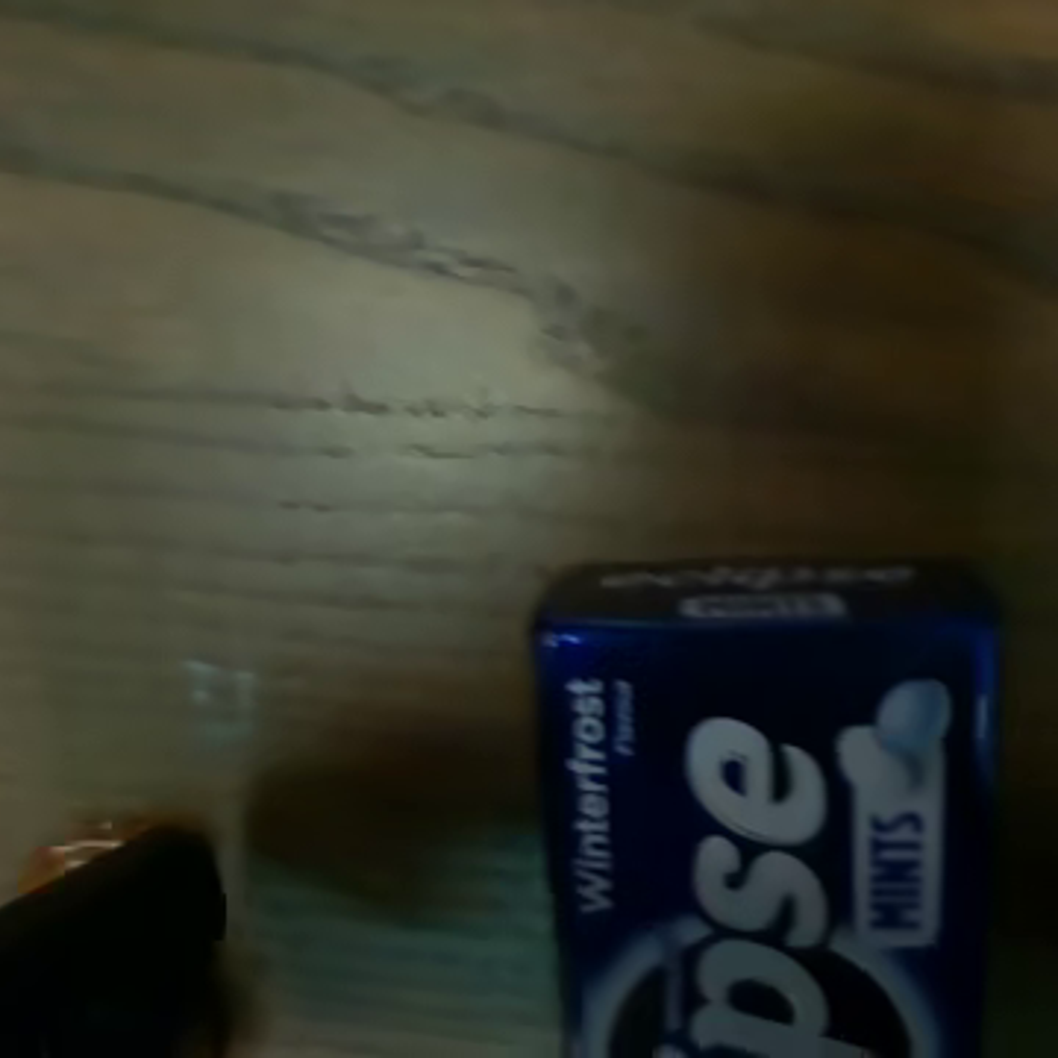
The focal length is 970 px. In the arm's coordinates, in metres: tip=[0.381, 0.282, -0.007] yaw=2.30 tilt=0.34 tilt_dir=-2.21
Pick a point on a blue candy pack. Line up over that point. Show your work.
Blue candy pack: pixel (771, 689)
Going straight down, the gripper lands at: (673, 833)
Gap right in the image ≈ 0.009 m
Gap up in the image ≈ 0.022 m
Image right, in the arm's axes = (cos(yaw), sin(yaw)) = (cos(2.30), sin(2.30)) = (-0.666, 0.746)
Image up, in the arm's axes = (-sin(yaw), cos(yaw)) = (-0.746, -0.666)
Move = gap right · image right + gap up · image up = 0.009 · (-0.666, 0.746) + 0.022 · (-0.746, -0.666) = (-0.022, -0.008) m
New position = tip + move = (0.381, 0.282) + (-0.022, -0.008) = (0.359, 0.274) m
Distance to move = √((-0.022)² + (-0.008)²) = 0.023 m
Lined up before the move (within 0.02 m)? 0.023 ≥ 0.02, so no
